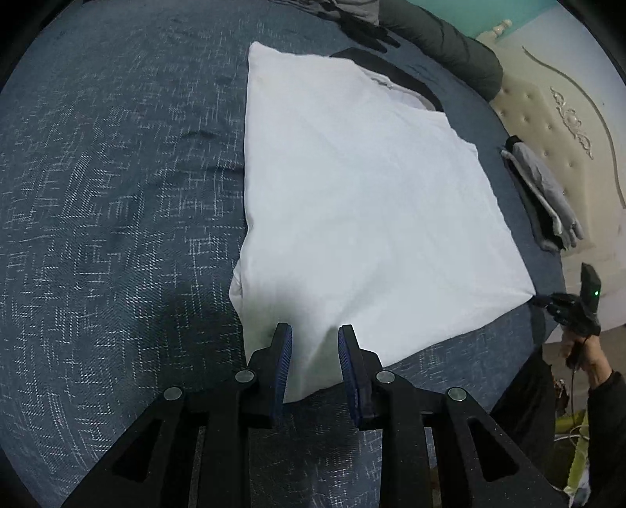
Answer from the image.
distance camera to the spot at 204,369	0.10 meters
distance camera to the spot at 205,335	0.11 meters
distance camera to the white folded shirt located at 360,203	0.17 meters
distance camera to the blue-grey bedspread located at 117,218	0.09 meters
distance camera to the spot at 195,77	0.13 meters
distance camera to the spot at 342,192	0.16 meters
